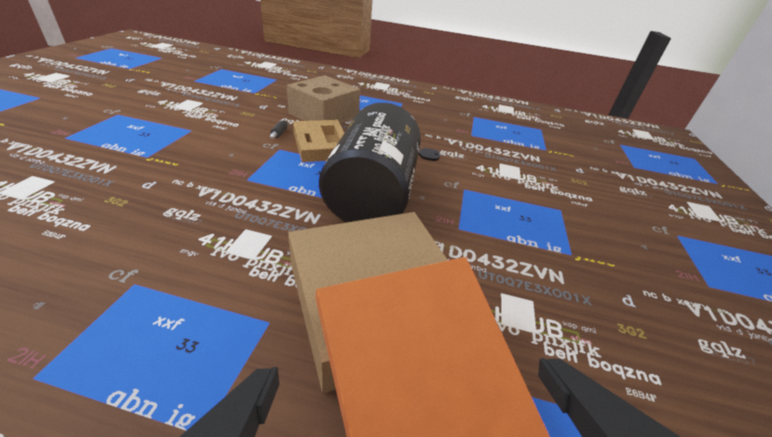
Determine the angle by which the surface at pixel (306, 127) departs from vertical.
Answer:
about 90°
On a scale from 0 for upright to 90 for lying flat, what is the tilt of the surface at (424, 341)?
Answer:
about 71°
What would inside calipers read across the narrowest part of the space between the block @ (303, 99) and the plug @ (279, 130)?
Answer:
about 3 centimeters
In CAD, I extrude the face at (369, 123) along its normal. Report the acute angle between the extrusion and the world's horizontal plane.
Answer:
about 77°
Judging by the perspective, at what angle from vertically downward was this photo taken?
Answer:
about 52°
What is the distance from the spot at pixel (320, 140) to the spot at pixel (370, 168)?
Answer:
about 15 centimeters
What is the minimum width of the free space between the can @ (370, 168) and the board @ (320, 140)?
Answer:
about 1 centimeter
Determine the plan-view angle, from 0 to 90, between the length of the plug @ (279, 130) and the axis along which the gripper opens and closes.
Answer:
about 81°
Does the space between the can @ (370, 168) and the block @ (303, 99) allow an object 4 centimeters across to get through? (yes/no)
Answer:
yes
